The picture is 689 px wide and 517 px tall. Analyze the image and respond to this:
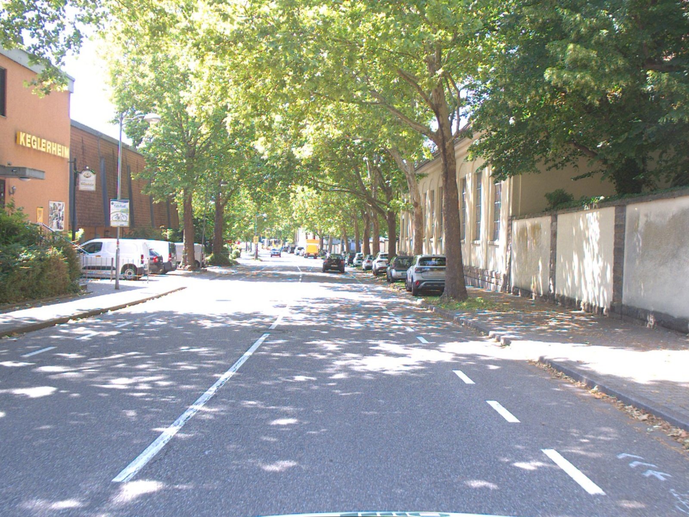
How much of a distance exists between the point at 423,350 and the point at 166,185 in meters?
36.2

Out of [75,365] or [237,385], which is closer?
[237,385]

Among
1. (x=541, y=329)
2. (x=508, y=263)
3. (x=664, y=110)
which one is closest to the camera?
(x=541, y=329)

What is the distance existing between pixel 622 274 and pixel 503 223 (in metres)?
12.9

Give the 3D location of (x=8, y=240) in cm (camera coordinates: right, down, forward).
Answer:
(-969, -50, 2028)

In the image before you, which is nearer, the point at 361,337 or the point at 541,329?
the point at 361,337

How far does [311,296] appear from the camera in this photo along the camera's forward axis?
24.8m

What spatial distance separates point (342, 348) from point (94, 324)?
607 centimetres

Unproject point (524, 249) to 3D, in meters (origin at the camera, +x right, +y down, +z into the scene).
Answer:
(6.69, -0.33, 25.66)

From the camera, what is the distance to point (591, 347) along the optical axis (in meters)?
11.2

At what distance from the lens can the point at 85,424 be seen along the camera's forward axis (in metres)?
6.20

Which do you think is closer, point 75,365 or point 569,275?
point 75,365

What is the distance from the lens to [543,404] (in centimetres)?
709

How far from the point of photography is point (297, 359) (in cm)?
1002

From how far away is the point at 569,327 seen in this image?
560 inches

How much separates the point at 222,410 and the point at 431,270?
20.7 metres

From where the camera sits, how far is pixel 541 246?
2341cm

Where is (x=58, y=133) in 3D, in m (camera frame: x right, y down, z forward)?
(-11.07, -4.61, 27.11)

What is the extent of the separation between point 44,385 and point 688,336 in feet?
35.6

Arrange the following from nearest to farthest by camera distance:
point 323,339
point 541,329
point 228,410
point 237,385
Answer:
1. point 228,410
2. point 237,385
3. point 323,339
4. point 541,329

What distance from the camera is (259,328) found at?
1421cm

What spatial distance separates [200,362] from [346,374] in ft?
7.09

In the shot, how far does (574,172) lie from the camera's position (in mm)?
28163
